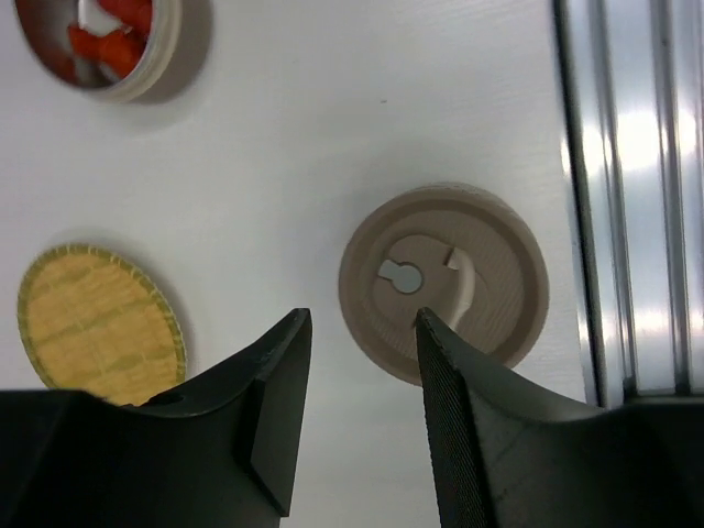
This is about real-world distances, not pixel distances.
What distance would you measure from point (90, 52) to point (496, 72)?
0.275m

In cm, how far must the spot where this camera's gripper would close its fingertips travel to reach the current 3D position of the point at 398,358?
11.5

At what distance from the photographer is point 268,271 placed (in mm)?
334

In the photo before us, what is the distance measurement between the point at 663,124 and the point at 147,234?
1.215 feet

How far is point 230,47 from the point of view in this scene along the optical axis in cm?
29.6

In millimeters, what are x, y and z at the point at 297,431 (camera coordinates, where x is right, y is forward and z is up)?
(-17, 124, -48)

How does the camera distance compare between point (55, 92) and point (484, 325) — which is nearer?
point (484, 325)

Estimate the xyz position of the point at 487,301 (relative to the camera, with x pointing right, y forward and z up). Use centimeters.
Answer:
(7.0, 23.1, -2.0)

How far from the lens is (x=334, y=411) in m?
0.352

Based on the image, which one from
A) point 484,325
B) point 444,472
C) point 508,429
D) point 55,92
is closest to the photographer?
point 508,429

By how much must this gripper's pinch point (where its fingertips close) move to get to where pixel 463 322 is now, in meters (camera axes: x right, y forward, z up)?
(0.057, 0.087, -0.013)

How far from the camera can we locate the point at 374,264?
0.245 metres

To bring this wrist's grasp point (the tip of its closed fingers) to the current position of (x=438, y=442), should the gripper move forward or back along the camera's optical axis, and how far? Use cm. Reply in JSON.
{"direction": "back", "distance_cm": 4.0}

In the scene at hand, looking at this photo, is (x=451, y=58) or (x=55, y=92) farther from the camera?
(x=55, y=92)

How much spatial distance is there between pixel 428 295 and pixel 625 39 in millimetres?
179

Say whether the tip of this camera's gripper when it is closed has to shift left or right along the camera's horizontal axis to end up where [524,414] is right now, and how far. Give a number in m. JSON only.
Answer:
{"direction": "right", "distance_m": 0.024}

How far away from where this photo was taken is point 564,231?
272 mm

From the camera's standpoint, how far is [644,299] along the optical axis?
0.267 metres

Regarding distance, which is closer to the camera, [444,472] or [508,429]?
[508,429]

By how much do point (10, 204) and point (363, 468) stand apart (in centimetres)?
39.4

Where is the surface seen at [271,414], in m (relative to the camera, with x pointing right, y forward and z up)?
(-0.018, 0.091, -0.032)

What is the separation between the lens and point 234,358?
3.94 inches

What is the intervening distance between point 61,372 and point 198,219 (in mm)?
219

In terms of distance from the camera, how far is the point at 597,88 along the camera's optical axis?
0.246 metres

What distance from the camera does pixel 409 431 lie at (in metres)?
0.338

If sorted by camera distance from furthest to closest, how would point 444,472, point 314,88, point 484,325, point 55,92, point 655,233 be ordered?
point 55,92 → point 314,88 → point 655,233 → point 484,325 → point 444,472

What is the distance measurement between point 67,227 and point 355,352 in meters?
0.278
